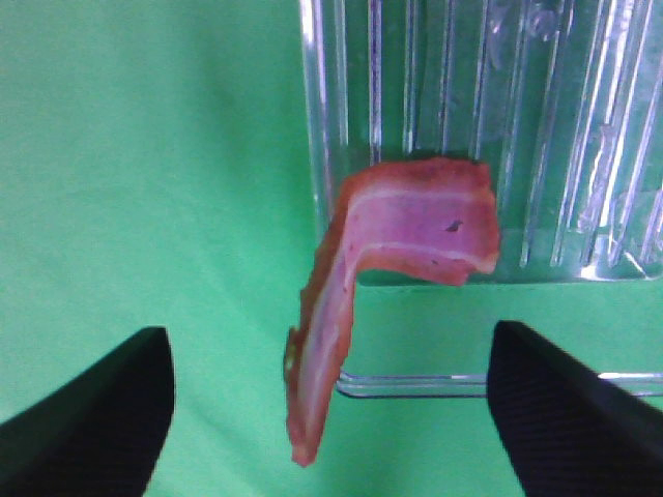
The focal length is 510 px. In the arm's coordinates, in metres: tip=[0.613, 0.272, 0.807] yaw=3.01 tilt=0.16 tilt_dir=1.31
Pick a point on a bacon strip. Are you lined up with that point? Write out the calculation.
Bacon strip: pixel (418, 217)
Spot straight below the gripper: (329, 360)
Offset right in the picture ~ 0.030 m
Offset up in the picture ~ 0.002 m
Picture right, in the arm's axes = (cos(yaw), sin(yaw)) = (cos(3.01), sin(3.01)) = (-0.991, 0.131)
Picture up, in the arm's axes = (-sin(yaw), cos(yaw)) = (-0.131, -0.991)
Move = offset right * picture right + offset up * picture up = 0.030 * (-0.991, 0.131) + 0.002 * (-0.131, -0.991) = (-0.030, 0.002) m
New position = tip + move = (0.613, 0.272) + (-0.030, 0.002) = (0.583, 0.274) m
Length of the move = sqrt((-0.030)**2 + 0.002**2) = 0.030 m
Lined up (within 0.02 m)? 0.030 >= 0.02, so no
